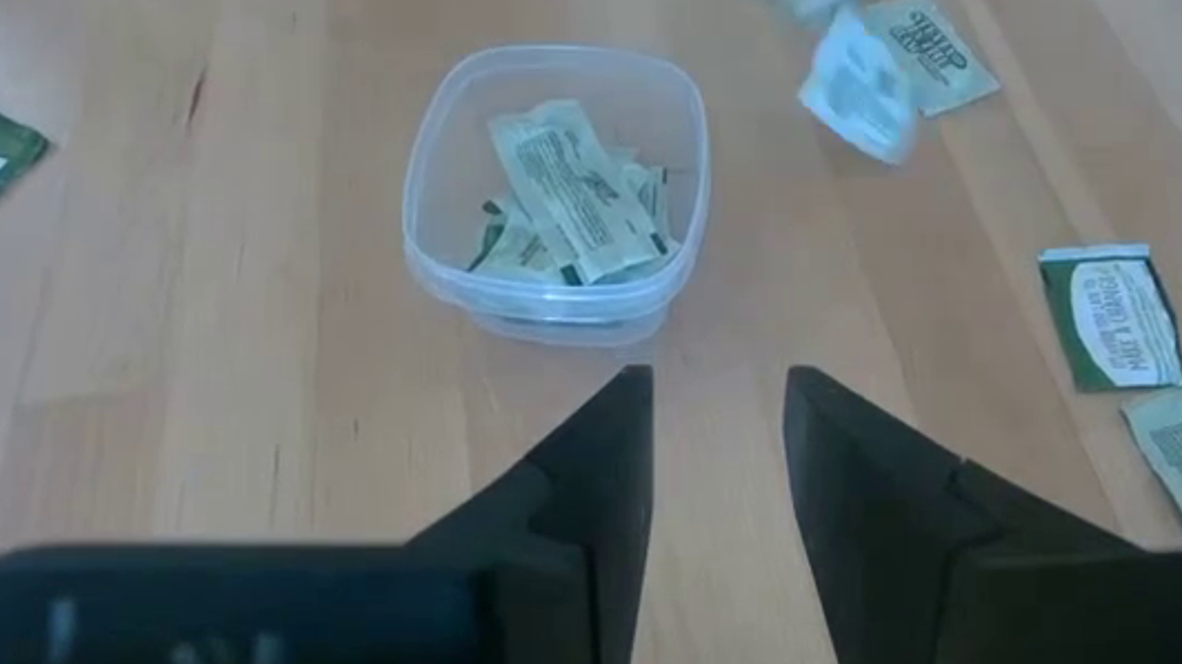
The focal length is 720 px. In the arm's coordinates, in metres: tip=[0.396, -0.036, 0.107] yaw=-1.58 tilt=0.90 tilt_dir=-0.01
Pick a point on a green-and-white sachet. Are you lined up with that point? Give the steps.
Green-and-white sachet: pixel (1112, 314)
Going straight down, the gripper lands at: (689, 557)
Gap right in the image: about 0.144 m
Gap up in the image: about 0.076 m
Image right, in the arm's axes = (cos(yaw), sin(yaw)) = (cos(-1.58), sin(-1.58)) = (-0.009, -1.000)
Image up, in the arm's axes = (-sin(yaw), cos(yaw)) = (1.000, -0.009)
Move = gap right * image right + gap up * image up = 0.144 * (-0.009, -1.000) + 0.076 * (1.000, -0.009) = (0.075, -0.145) m
Target = tip + move = (0.396, -0.036) + (0.075, -0.145) = (0.471, -0.181) m
Distance to move = sqrt(0.075^2 + (-0.145)^2) = 0.163 m
Lined up (within 0.02 m)? 0.163 >= 0.02, so no
